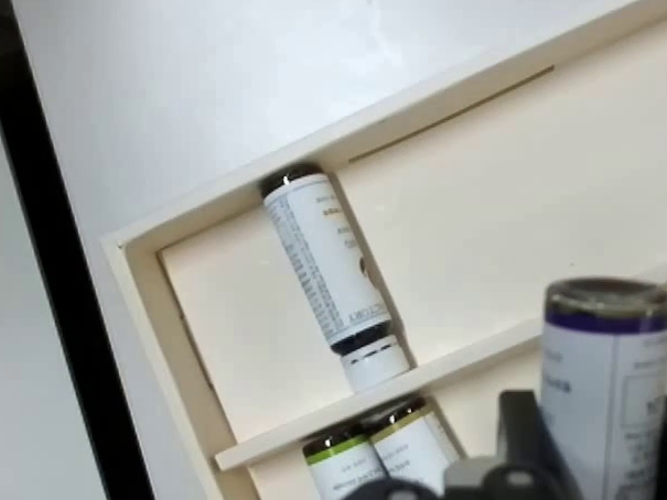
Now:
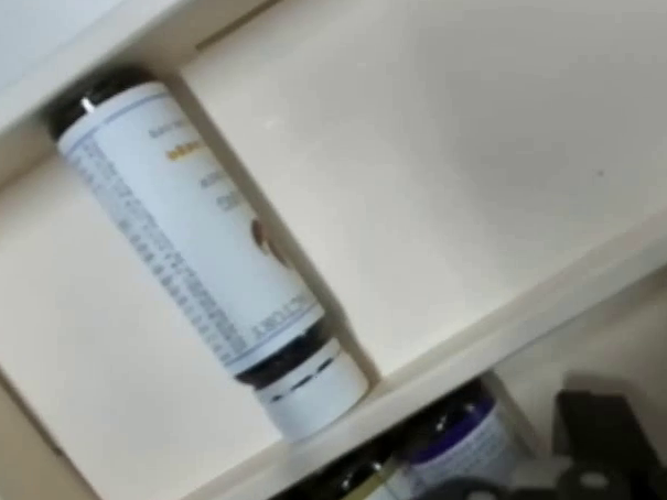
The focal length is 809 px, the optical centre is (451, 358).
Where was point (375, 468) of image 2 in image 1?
[408, 412]
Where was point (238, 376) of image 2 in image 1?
[333, 345]
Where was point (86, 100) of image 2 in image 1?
[286, 178]
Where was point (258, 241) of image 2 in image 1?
[362, 269]
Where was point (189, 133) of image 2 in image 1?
[336, 203]
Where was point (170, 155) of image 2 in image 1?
[324, 213]
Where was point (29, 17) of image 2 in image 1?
[257, 133]
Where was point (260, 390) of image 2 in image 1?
[344, 355]
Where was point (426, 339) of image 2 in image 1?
[450, 348]
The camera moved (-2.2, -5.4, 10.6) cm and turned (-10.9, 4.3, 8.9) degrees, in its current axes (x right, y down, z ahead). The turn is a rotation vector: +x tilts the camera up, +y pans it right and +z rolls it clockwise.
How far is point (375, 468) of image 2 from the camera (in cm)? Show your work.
In image 1: (408, 412)
Lens distortion: small
Corrected for the turn = (408, 412) rotated by (10.9, -4.3, -8.9) degrees = (343, 269)
Shift in y = 269 - 468 = -199 px
Pixels from centre = 269 - 358 = -89 px
Depth = (focal length · move down - pixels from centre · move ahead) / shift = (809 · (-5.4) - (-89) · 10.6) / (-199) = (-4368.6 - (-943.4)) / (-199) = -3425.2 / (-199) = 17.2 cm
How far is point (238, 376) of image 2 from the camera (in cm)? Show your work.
In image 1: (333, 345)
Lens distortion: small
Corrected for the turn = (333, 345) rotated by (10.9, -4.3, -8.9) degrees = (254, 212)
Shift in y = 212 - 376 = -164 px
Pixels from centre = 212 - 358 = -146 px
Depth = (focal length · move down - pixels from centre · move ahead) / shift = (809 · (-5.4) - (-146) · 10.6) / (-164) = (-4368.6 - (-1547.6)) / (-164) = -2821 / (-164) = 17.2 cm
